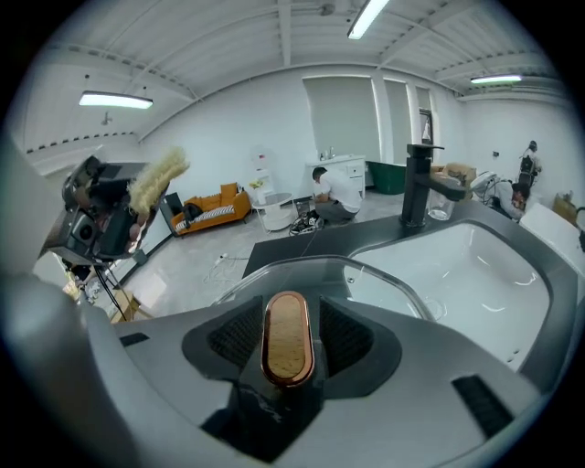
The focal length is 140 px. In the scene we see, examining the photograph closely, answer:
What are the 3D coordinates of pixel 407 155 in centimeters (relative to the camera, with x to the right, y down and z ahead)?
(277.9, -181.4, 252.2)

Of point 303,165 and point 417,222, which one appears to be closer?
point 417,222

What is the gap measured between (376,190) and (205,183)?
374.7 cm

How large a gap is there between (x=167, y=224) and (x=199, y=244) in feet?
5.058

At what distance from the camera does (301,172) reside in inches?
104.14

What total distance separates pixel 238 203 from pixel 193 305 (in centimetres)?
186.5

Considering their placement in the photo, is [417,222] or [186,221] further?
[186,221]

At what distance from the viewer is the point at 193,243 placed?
7.610 feet

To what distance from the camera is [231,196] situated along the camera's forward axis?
108.39 inches

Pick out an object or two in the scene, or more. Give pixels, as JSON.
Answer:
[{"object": "scrubber", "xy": [158, 178]}, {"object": "lid", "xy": [366, 275]}]

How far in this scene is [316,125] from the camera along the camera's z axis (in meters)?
2.281

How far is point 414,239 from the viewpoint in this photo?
238 mm

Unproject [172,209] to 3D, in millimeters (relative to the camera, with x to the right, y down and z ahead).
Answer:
(-2864, -498, 2660)

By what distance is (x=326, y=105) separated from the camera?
209.6 cm

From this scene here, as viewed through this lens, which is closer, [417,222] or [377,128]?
[417,222]

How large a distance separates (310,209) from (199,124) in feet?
9.369

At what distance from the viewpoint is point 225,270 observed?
1.511 m

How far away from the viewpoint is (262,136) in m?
2.308
